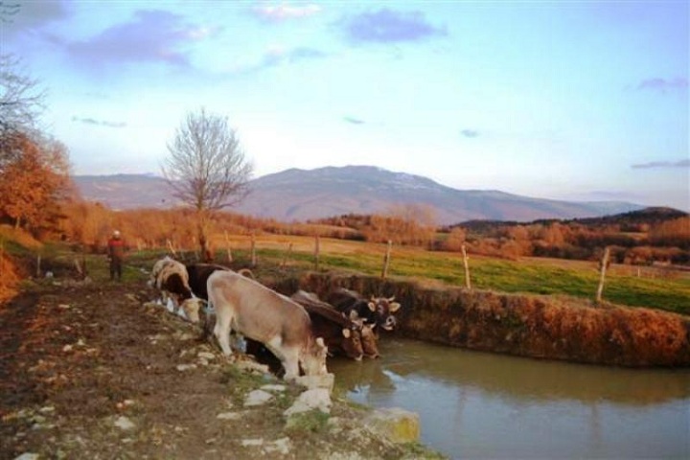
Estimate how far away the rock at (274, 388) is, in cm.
850.8
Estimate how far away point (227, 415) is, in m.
7.242
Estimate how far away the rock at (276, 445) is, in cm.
643.8
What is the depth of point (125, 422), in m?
6.664
